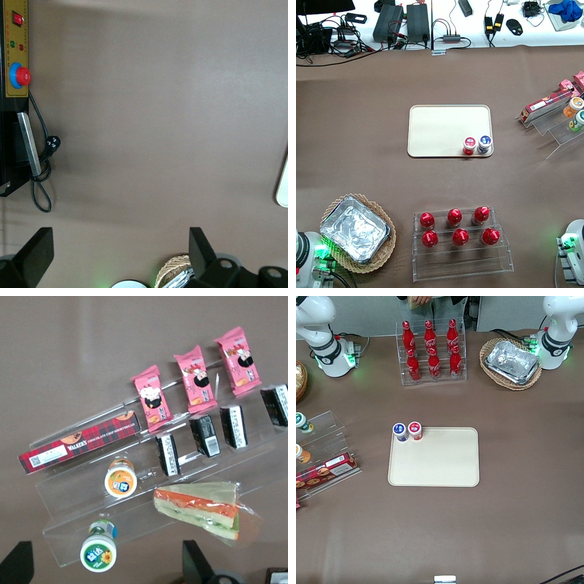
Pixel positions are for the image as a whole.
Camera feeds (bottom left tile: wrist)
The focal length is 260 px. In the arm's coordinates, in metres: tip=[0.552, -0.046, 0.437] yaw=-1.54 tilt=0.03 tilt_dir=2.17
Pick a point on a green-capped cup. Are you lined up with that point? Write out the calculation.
Green-capped cup: pixel (98, 553)
Going straight down, the gripper lands at: (128, 451)
Error right in the picture ~ -0.042 m
Error up in the picture ~ -0.128 m
Picture right, in the arm's axes = (cos(yaw), sin(yaw)) = (cos(-1.54), sin(-1.54)) = (0.031, -1.000)
Picture up, in the arm's axes = (-sin(yaw), cos(yaw)) = (1.000, 0.031)
Move = error right * picture right + error up * picture up = -0.042 * (0.031, -1.000) + (-0.128) * (1.000, 0.031) = (-0.129, 0.038) m
Goal = tip + move = (0.552, -0.046) + (-0.129, 0.038) = (0.423, -0.008) m
Distance to move = sqrt((-0.129)**2 + 0.038**2) = 0.134 m
Lined up (within 0.02 m)? 0.134 >= 0.02, so no
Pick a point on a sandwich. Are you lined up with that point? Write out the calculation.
Sandwich: pixel (198, 506)
Going straight down, the gripper lands at: (128, 451)
Error right in the picture ~ 0.112 m
Error up in the picture ~ -0.061 m
Picture right, in the arm's axes = (cos(yaw), sin(yaw)) = (cos(-1.54), sin(-1.54)) = (0.031, -1.000)
Picture up, in the arm's axes = (-sin(yaw), cos(yaw)) = (1.000, 0.031)
Move = error right * picture right + error up * picture up = 0.112 * (0.031, -1.000) + (-0.061) * (1.000, 0.031) = (-0.058, -0.114) m
Goal = tip + move = (0.552, -0.046) + (-0.058, -0.114) = (0.494, -0.160) m
Distance to move = sqrt((-0.058)**2 + (-0.114)**2) = 0.128 m
Lined up (within 0.02 m)? 0.128 >= 0.02, so no
